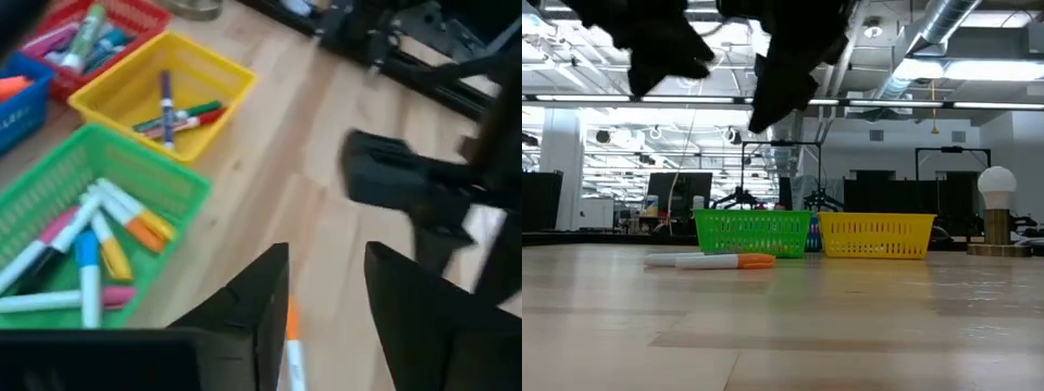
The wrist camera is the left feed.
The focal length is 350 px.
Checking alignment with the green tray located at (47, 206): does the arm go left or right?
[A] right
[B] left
B
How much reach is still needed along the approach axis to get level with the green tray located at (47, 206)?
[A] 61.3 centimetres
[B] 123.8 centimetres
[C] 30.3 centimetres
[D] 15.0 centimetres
D
